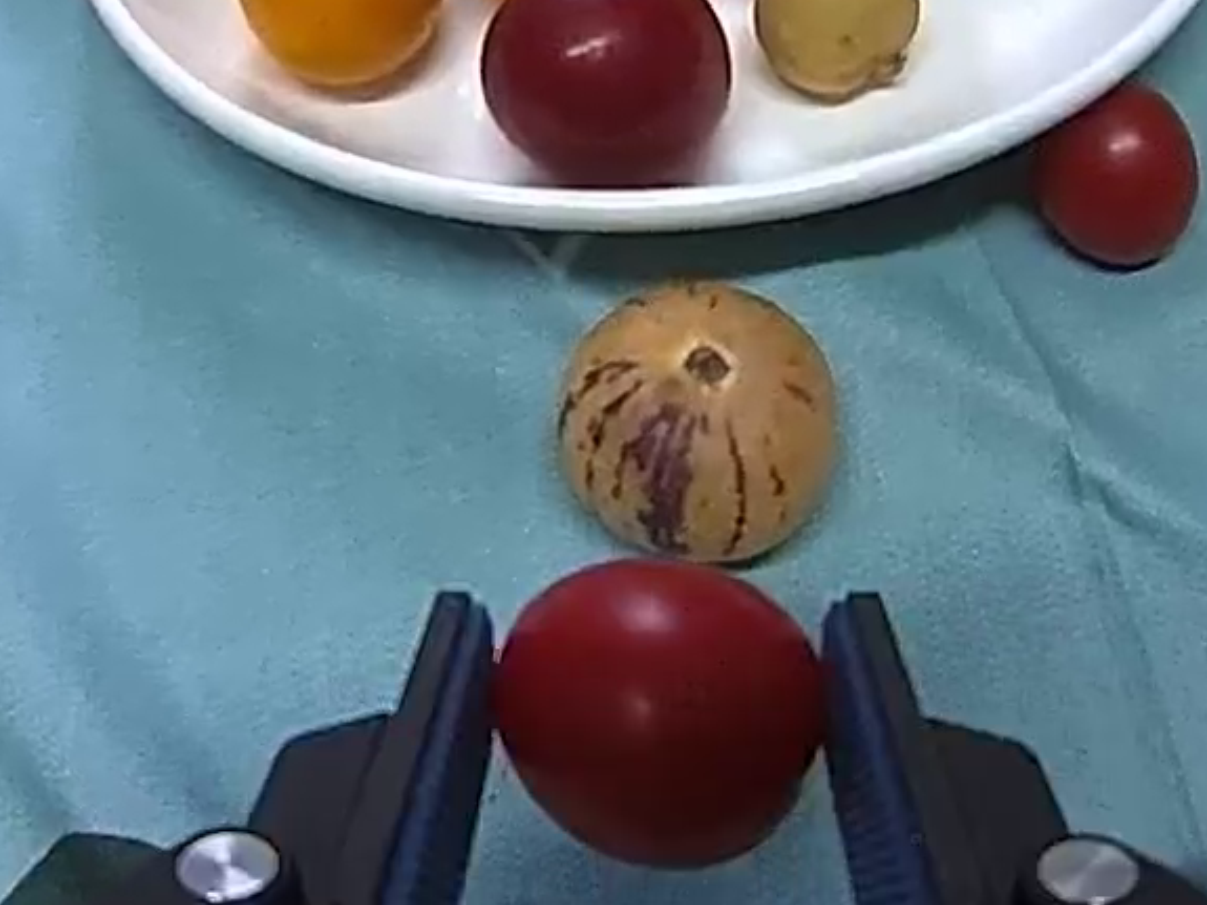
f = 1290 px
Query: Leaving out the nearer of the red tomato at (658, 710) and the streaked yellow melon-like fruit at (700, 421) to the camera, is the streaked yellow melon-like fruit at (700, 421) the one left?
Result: yes
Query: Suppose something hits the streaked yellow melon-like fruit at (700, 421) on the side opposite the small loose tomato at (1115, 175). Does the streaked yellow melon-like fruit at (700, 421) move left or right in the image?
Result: right
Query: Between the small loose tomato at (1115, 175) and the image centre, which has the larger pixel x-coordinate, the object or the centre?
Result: the object
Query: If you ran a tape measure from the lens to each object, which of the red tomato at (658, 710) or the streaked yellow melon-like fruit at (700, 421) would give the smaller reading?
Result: the red tomato
